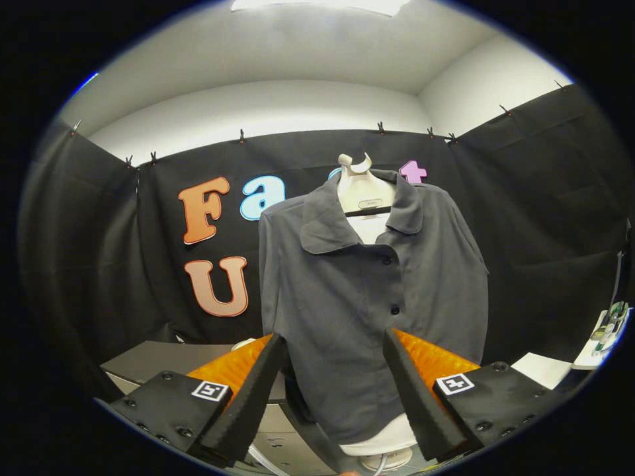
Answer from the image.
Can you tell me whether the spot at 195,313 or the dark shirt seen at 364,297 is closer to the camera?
The dark shirt seen at 364,297 sits closer.
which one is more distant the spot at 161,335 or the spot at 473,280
The spot at 161,335 is more distant.
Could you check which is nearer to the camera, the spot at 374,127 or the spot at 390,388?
The spot at 390,388, by the look of it.
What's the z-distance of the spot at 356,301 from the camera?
Close to 351 millimeters.
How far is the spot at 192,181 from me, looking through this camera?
Around 1052 millimeters.
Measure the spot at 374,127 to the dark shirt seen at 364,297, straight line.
I'd say 1410 millimeters.
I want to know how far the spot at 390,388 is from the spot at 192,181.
roughly 1341 millimeters
